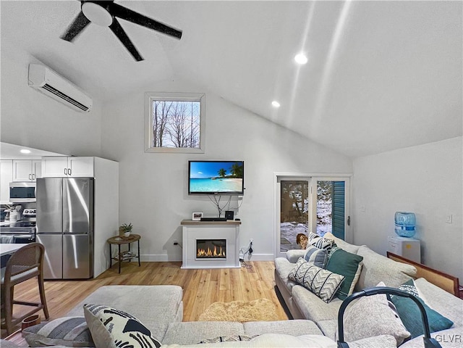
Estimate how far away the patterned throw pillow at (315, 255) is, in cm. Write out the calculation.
Edge pixels: (304, 252), (327, 260)
Physical size ≈ 27.4 cm
Size in pixels = √((327 − 304)² + (260 − 252)²) = 24 px
Focal length ≈ 230 px
Depth = focal length × physical size ÷ size in pixels = 230 × 27.4 ÷ 24 = 262.6 cm
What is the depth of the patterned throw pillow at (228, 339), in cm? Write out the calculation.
Edge pixels: (202, 340), (256, 336)
Physical size ≈ 31.8 cm
Size in pixels = √((256 − 202)² + (340 − 336)²) = 54 px
Depth = focal length × physical size ÷ size in pixels = 230 × 31.8 ÷ 54 = 135.4 cm
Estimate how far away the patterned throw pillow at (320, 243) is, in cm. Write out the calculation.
Edge pixels: (308, 238), (336, 247)
Physical size ≈ 35.8 cm
Size in pixels = √((336 − 308)² + (247 − 238)²) = 29 px
Depth = focal length × physical size ÷ size in pixels = 230 × 35.8 ÷ 29 = 283.9 cm
